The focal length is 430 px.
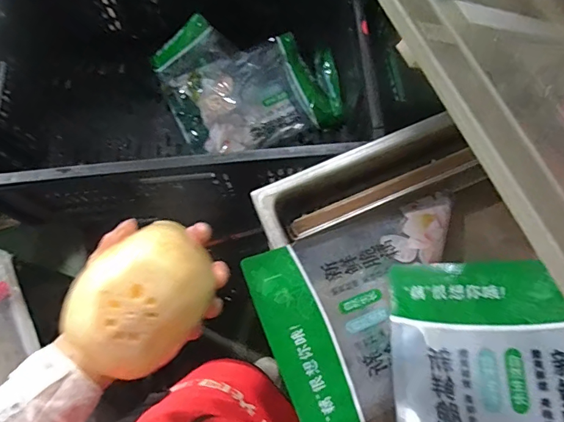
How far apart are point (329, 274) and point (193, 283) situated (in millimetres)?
285

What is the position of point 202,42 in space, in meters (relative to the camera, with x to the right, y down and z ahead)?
(-0.143, -0.305, 0.786)

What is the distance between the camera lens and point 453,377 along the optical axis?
415mm

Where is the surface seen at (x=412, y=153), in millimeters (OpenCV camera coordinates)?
(165, -72, 548)

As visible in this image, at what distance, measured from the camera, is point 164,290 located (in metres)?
0.22

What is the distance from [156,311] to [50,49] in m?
0.74

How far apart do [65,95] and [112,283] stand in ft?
2.40

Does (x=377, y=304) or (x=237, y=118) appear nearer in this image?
(x=377, y=304)

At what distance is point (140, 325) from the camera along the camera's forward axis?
21.6 cm

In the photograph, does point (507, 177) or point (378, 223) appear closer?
point (507, 177)

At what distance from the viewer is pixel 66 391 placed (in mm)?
343

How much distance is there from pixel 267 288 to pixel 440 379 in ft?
0.63

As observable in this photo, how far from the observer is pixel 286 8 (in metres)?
0.91

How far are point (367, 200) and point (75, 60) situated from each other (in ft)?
2.03

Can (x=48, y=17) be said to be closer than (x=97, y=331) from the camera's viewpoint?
No

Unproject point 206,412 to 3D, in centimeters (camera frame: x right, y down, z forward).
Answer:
(-9.0, 24.0, 51.7)

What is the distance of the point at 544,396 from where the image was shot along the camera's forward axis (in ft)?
1.27

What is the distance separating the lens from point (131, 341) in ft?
0.70

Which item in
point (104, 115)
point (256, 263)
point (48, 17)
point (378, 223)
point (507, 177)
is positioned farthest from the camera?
point (104, 115)

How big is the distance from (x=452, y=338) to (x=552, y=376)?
0.09 m

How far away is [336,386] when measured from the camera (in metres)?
0.45

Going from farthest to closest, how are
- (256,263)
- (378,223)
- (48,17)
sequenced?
(48,17)
(378,223)
(256,263)

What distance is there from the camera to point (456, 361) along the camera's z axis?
422mm
